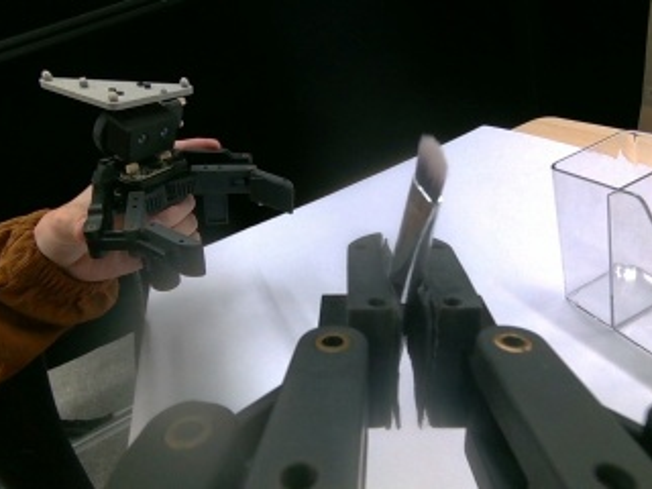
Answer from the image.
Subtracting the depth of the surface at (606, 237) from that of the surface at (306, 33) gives 75 cm.
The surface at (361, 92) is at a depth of 103 cm.
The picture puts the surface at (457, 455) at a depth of 23 cm.
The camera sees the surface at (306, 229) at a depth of 53 cm.
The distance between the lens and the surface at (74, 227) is 32 cm.
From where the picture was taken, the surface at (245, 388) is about 33 cm away.
